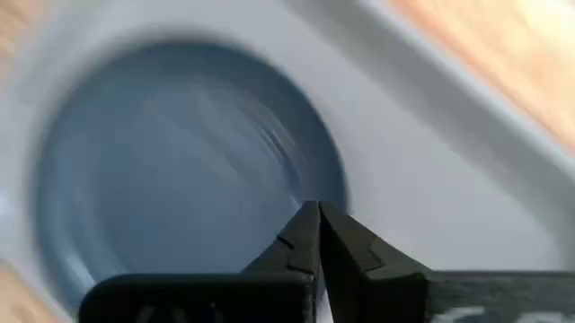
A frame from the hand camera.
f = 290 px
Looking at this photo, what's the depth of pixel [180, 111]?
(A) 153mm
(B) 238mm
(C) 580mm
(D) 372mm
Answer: B
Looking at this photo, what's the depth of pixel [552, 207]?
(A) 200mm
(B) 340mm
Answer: A
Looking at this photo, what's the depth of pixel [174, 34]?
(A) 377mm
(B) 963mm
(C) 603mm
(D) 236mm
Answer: D
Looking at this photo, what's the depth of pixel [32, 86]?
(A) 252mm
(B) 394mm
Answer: A
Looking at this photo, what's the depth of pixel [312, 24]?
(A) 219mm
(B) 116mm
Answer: A
